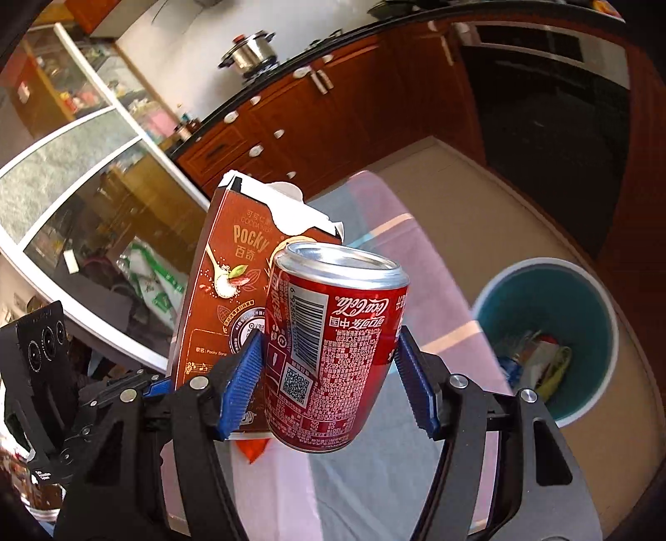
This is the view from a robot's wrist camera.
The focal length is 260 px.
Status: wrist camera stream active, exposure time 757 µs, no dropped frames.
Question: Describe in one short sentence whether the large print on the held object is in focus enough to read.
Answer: The large print is sharp enough to read, though it appears upside down.

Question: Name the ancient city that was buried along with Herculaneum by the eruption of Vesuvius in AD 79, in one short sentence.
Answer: The city was Pompeii.

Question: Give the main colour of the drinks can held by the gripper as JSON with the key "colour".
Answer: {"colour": "red"}

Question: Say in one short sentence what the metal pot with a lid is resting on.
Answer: The metal pot is on the stove on the kitchen counter.

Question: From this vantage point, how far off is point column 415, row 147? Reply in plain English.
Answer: It's about 50.0 inches away.

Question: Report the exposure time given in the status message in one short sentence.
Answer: The exposure time is 757 µs.

